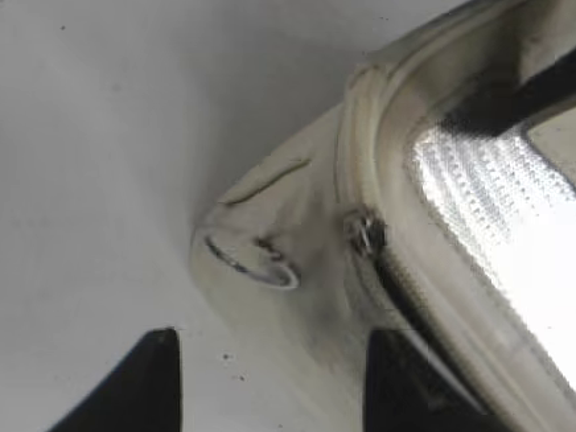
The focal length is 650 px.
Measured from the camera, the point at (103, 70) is 12 inches away.
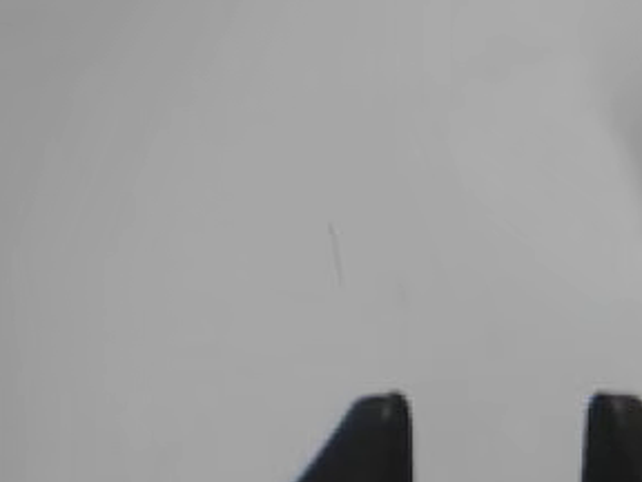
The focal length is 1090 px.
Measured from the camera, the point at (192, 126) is 22 inches away.
